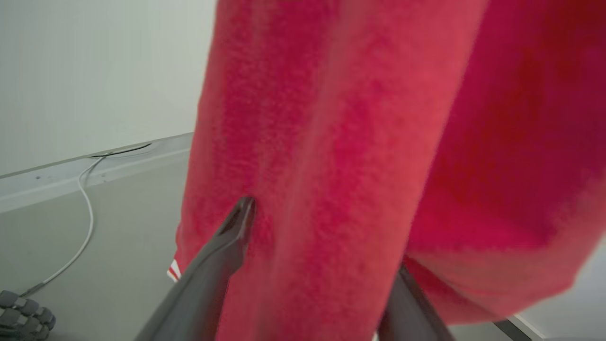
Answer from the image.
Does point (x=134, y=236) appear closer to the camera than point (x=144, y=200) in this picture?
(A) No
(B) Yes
B
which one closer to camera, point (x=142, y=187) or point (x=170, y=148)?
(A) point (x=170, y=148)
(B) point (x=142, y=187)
B
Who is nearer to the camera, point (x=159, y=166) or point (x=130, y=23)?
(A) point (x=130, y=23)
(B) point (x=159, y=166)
A
